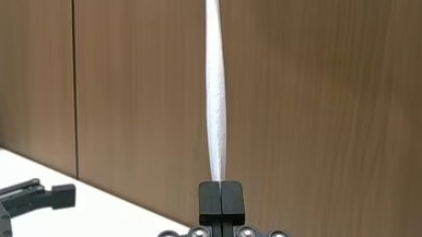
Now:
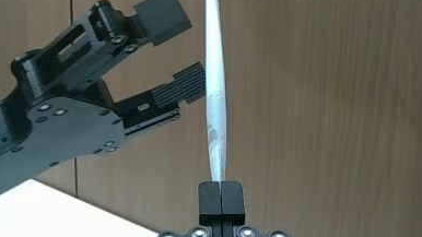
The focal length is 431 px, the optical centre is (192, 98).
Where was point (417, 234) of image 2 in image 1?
[408, 214]
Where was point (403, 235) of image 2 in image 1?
[395, 215]
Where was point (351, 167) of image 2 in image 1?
[346, 149]
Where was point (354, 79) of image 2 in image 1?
[350, 63]
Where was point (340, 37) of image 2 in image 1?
[337, 22]
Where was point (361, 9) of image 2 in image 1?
out of view
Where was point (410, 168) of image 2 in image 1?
[403, 150]
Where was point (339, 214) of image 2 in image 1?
[333, 195]
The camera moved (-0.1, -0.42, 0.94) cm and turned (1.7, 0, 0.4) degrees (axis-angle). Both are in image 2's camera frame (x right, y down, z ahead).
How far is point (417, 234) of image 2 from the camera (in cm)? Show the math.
Match in image 1: (408, 214)
Lens distortion: small
Without the rotation = (408, 214) rotated by (-1.7, 0, -0.4) degrees = (411, 226)
Disparity in y = 226 - 234 = -8 px, too small to triangulate
Estimated depth ≈ 37.6 cm
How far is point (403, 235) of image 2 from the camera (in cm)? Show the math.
Match in image 1: (395, 215)
Lens distortion: small
Without the rotation = (395, 215) rotated by (-1.7, 0, -0.4) degrees = (398, 227)
Disparity in y = 227 - 235 = -8 px, too small to triangulate
Estimated depth ≈ 38.2 cm
